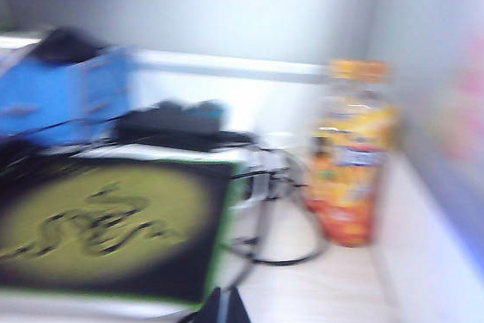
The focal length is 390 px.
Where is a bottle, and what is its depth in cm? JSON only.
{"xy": [352, 135], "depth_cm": 45.2}
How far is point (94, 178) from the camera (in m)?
0.475
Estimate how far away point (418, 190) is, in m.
0.380
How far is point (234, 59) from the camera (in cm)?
70.9
